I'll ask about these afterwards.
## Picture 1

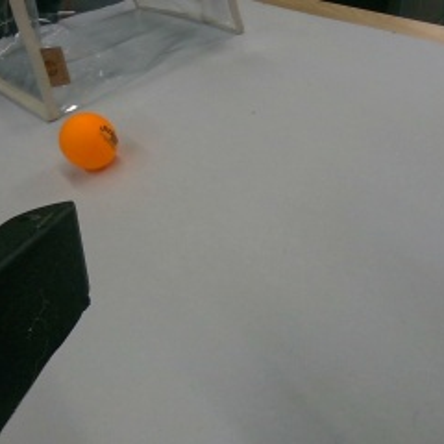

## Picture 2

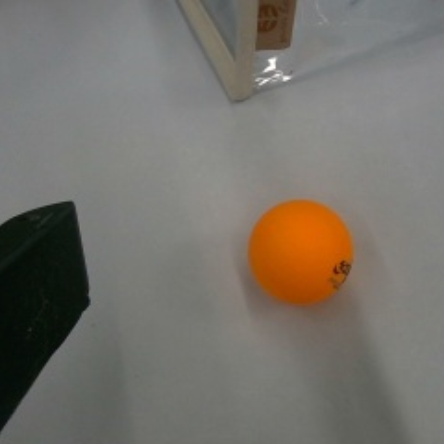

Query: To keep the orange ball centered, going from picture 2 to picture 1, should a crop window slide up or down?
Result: Up.
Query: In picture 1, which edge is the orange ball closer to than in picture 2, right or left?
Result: Left.
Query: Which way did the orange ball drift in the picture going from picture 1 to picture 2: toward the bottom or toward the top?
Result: Toward the bottom.
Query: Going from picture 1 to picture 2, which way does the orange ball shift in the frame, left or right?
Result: Right.
